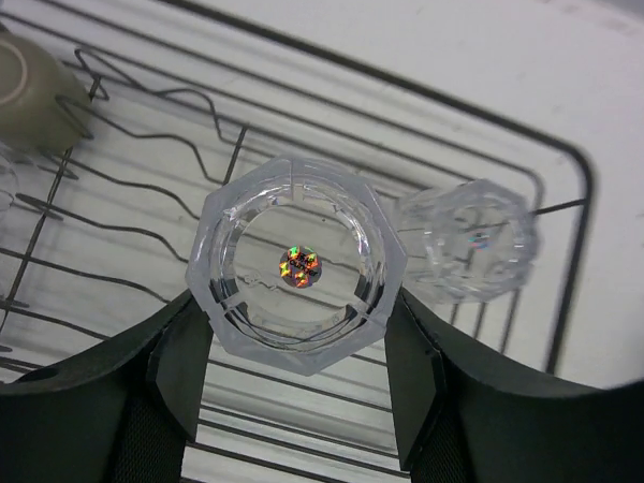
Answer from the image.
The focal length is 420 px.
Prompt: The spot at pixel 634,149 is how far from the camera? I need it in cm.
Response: 37.7 centimeters

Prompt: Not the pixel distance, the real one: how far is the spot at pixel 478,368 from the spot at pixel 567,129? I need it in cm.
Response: 37.0 centimeters

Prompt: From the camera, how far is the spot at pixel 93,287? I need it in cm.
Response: 30.1 centimeters

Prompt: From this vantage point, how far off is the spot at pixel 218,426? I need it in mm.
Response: 301 millimeters

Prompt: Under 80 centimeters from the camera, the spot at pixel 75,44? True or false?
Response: true

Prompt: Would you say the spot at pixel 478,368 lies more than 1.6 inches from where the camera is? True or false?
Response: true

